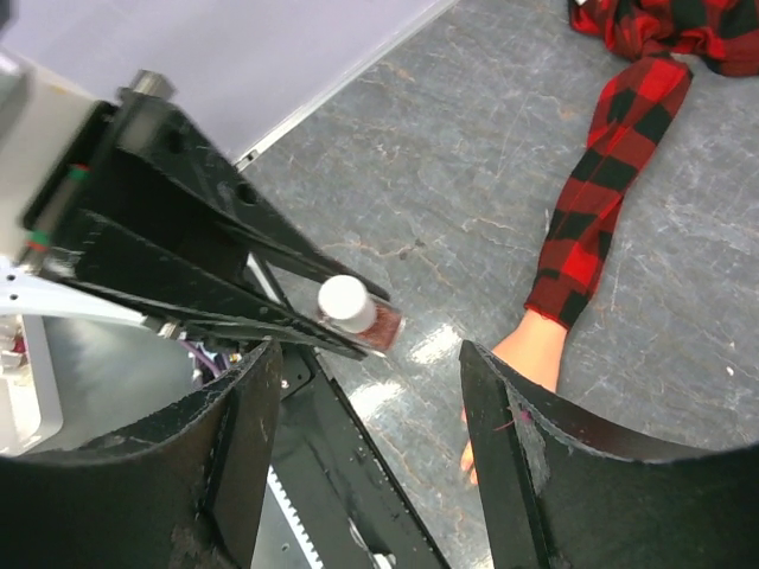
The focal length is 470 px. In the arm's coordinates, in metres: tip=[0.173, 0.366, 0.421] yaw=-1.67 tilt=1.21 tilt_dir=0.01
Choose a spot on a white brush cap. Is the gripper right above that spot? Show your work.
White brush cap: at (344, 301)
Where the gripper would land: (474, 418)
Offset right in the picture: about -0.010 m
Offset up in the picture: about 0.017 m
Picture right, in the arm's axes = (cos(yaw), sin(yaw)) = (cos(-1.67), sin(-1.67)) = (-0.099, -0.995)
Picture up, in the arm's axes = (-sin(yaw), cos(yaw)) = (0.995, -0.099)
Move = offset right * picture right + offset up * picture up = -0.010 * (-0.099, -0.995) + 0.017 * (0.995, -0.099) = (0.018, 0.008) m
Target = tip + move = (0.173, 0.366) + (0.018, 0.008) = (0.191, 0.374) m
Distance to move = sqrt(0.018^2 + 0.008^2) = 0.01970 m
Lined up (within 0.02 m)? 0.01970 < 0.02, so yes
